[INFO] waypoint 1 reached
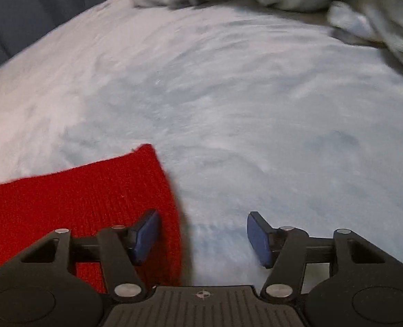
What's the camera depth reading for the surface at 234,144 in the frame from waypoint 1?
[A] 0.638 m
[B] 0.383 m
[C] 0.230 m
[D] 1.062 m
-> [C] 0.230 m
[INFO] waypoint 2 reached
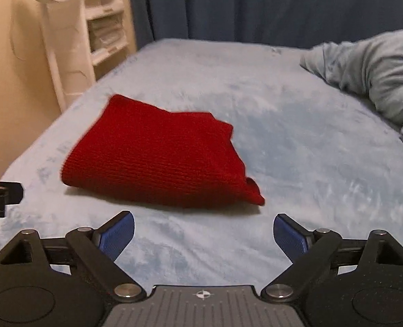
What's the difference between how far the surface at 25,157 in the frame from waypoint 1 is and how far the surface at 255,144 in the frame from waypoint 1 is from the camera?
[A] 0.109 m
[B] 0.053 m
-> [A] 0.109 m
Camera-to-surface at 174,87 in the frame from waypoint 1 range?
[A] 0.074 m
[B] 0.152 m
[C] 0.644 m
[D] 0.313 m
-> [D] 0.313 m
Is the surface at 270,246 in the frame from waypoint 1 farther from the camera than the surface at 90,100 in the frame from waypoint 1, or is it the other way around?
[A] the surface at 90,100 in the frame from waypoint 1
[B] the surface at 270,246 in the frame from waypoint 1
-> [A] the surface at 90,100 in the frame from waypoint 1
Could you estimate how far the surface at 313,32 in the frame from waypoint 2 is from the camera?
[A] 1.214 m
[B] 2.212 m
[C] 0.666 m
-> [A] 1.214 m
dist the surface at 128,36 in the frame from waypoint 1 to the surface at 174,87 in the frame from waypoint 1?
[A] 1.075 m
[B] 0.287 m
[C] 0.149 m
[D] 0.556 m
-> [B] 0.287 m
